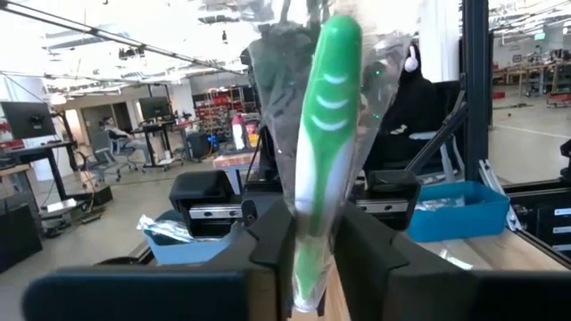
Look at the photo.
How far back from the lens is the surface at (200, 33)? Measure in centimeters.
466 centimeters

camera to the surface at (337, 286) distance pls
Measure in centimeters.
46 centimeters

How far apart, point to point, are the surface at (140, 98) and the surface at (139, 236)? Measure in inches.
118 inches

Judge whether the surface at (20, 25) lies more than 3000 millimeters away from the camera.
yes

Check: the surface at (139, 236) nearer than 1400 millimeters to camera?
no

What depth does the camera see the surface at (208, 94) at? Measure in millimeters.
5205 millimeters

